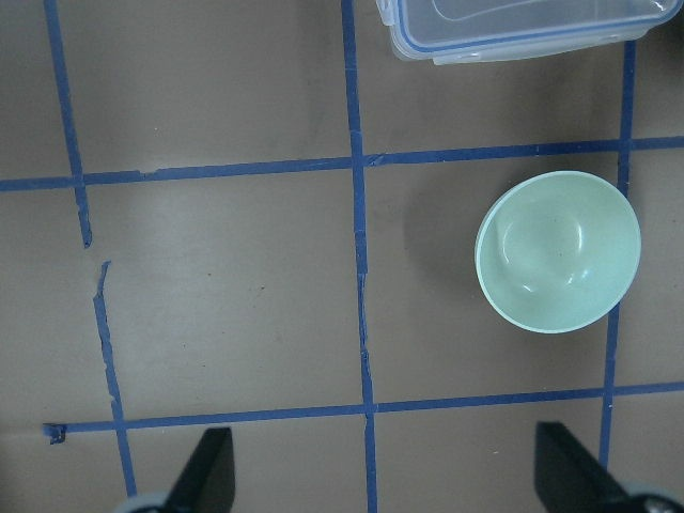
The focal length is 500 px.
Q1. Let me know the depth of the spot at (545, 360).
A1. About 48.3 centimeters

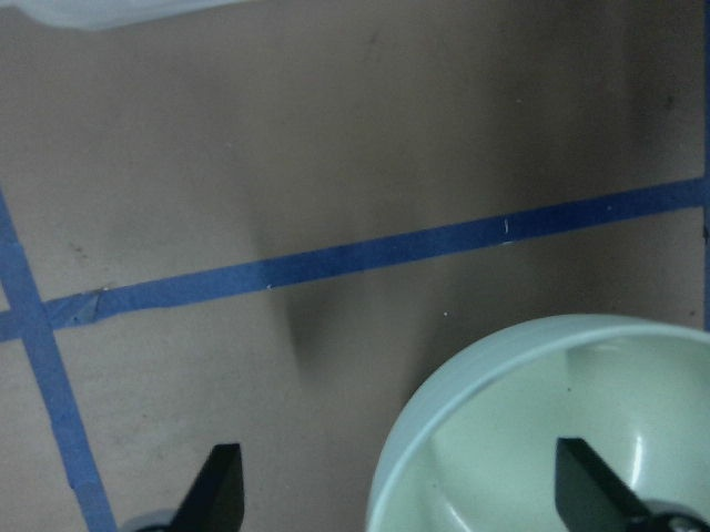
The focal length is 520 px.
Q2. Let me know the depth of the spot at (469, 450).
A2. About 18.9 centimeters

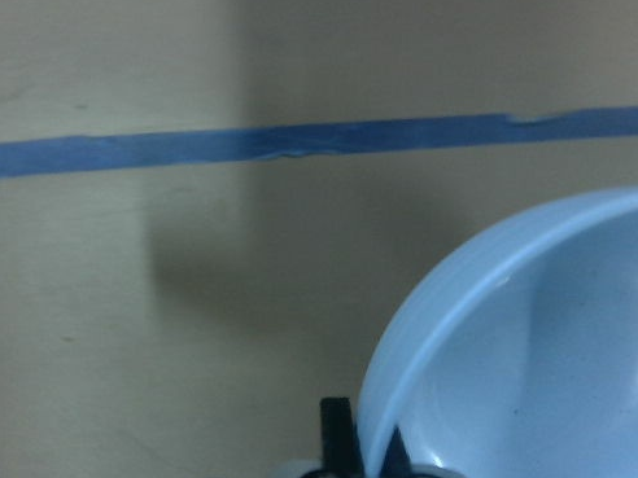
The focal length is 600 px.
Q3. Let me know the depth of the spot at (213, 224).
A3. About 18.8 centimeters

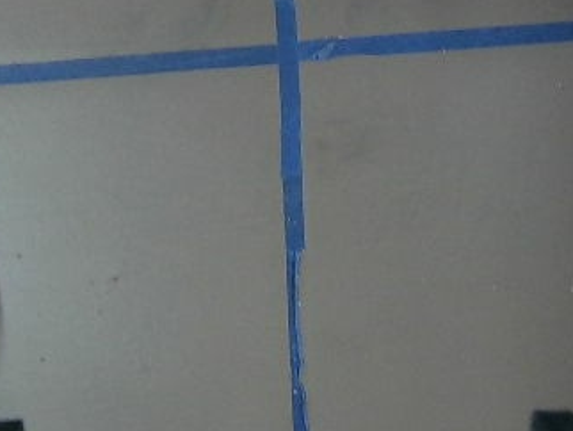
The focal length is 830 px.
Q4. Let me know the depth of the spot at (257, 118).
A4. About 40.6 centimeters

